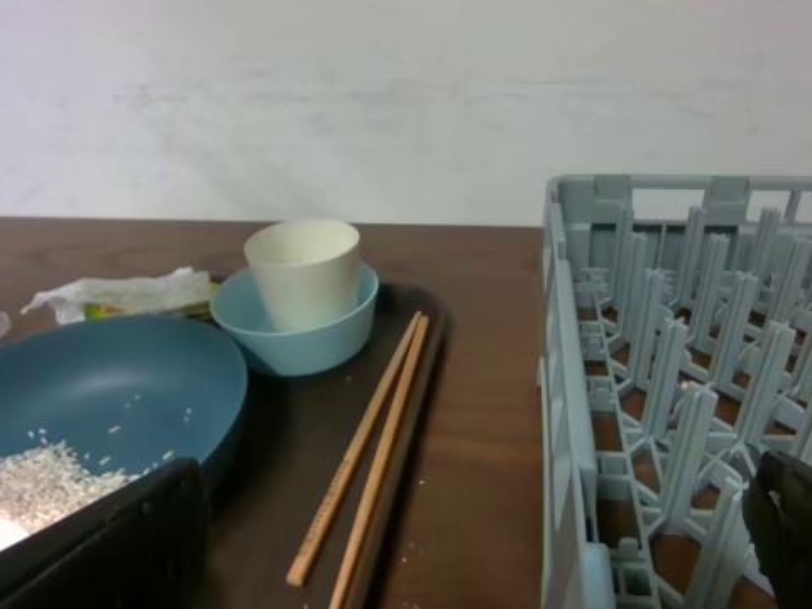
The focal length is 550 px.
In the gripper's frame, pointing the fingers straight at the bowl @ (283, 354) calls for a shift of 12.5 centimeters to the left and 11.1 centimeters down.
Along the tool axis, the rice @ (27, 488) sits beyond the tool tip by 15.5 centimeters.
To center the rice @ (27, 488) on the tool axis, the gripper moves 24.2 centimeters to the left and 14.5 centimeters down.
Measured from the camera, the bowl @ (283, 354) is 36.4 centimeters away.
